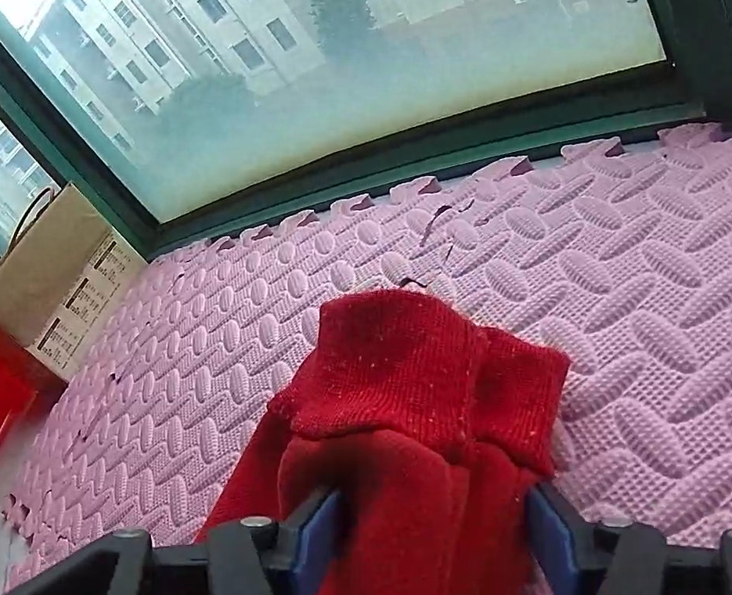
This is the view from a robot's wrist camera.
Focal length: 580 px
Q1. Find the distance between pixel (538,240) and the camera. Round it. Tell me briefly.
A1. 0.25 m, roughly.

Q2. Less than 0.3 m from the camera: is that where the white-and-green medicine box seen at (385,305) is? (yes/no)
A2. There isn't a white-and-green medicine box in this view.

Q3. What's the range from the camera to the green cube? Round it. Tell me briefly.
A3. I can't find the green cube in this picture.

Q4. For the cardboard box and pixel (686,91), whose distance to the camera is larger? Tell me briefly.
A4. The cardboard box.

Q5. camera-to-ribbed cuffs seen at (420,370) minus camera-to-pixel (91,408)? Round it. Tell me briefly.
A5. Depth difference is -0.30 m.

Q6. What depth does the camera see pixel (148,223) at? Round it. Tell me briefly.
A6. That's 0.63 m.

